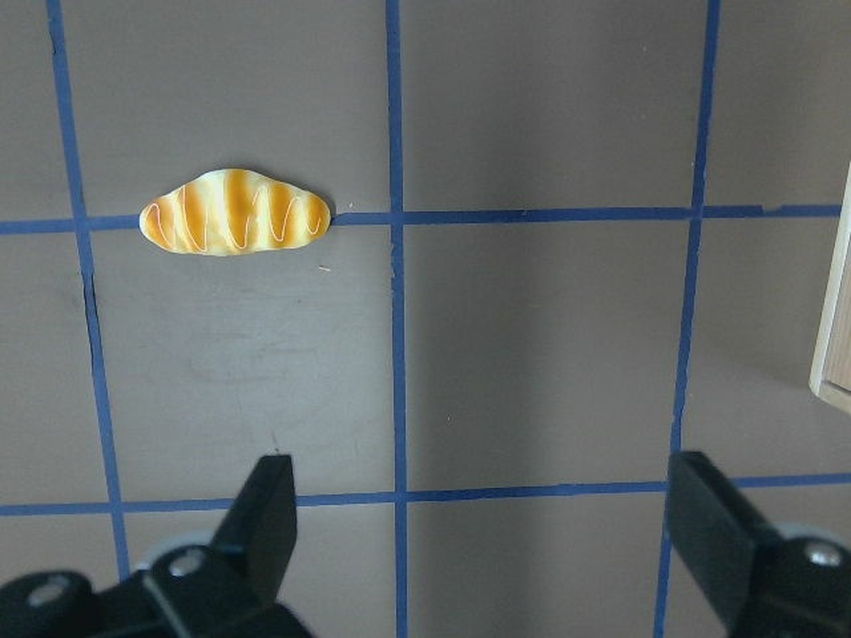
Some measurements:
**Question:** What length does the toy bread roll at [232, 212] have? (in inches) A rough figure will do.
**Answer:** Around 5 in.

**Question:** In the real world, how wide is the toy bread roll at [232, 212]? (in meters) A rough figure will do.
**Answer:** Around 0.06 m.

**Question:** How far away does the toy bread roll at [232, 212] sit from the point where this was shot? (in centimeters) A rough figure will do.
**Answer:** Around 44 cm.

